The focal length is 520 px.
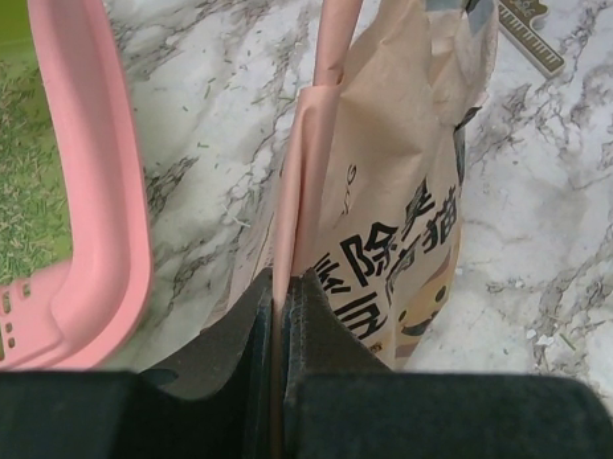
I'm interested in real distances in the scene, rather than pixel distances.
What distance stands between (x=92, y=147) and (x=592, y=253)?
0.372 meters

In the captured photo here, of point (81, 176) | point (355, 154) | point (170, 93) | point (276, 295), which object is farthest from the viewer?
point (170, 93)

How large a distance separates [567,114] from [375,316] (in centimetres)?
34.6

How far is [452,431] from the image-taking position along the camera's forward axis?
0.102ft

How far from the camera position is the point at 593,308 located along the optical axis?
386mm

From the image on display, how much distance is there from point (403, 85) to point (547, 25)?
1.389 ft

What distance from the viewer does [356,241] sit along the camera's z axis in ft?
0.605

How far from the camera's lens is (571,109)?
45.8 cm

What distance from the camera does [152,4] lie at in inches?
20.15

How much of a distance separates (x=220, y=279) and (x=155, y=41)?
0.251m

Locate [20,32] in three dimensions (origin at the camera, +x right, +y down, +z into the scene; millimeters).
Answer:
(-259, -179, 464)

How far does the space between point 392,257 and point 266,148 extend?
0.263m

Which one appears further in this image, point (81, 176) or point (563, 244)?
point (563, 244)

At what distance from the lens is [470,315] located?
385 millimetres

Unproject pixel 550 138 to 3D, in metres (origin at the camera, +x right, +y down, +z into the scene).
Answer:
(0.212, -0.080, 0.446)

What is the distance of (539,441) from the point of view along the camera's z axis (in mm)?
31

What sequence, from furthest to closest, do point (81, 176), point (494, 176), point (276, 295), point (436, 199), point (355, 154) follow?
point (494, 176), point (81, 176), point (436, 199), point (355, 154), point (276, 295)

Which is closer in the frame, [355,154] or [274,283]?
[274,283]

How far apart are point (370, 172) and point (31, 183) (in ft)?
1.156

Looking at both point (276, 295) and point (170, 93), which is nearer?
point (276, 295)

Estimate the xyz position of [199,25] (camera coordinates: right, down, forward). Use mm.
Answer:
(-104, -199, 500)

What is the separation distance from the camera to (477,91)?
23.3cm

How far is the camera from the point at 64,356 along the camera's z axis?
0.943 ft
